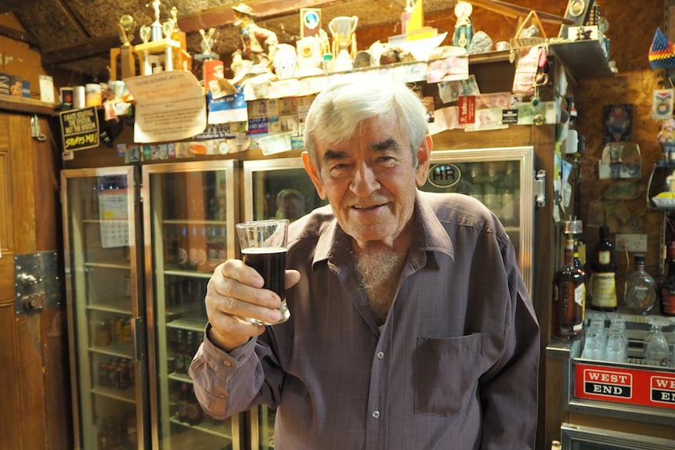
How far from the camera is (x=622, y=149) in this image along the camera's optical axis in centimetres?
255

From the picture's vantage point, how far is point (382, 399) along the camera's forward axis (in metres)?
1.32

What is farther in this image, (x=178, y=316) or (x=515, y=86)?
(x=178, y=316)

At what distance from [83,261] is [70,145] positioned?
0.84m

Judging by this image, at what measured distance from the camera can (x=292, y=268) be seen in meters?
1.49

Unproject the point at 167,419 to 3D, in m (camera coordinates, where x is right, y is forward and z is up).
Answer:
(-1.15, 3.27, -1.31)

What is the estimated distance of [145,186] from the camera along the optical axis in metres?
3.05

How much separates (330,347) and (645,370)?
1333 mm

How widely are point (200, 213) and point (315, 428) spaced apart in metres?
2.11

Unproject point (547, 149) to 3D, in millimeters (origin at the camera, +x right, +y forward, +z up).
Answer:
(880, 2033, 318)

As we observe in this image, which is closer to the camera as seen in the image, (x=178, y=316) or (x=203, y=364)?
(x=203, y=364)

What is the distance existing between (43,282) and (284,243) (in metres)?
3.01

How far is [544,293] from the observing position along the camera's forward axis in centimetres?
208

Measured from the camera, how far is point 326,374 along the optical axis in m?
1.38

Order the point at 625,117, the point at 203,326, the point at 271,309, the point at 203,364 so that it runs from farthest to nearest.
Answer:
the point at 203,326
the point at 625,117
the point at 203,364
the point at 271,309

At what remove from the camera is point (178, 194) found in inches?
129

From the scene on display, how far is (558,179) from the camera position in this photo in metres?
2.13

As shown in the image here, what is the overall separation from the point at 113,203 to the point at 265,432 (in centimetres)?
188

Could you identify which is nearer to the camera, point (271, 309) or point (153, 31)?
point (271, 309)

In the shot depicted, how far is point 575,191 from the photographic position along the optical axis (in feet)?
8.54

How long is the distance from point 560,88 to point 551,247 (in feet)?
2.30

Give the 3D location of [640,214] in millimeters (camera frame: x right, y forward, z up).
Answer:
(1606, 2570, 54)

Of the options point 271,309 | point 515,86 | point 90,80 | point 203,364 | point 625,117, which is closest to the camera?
point 271,309
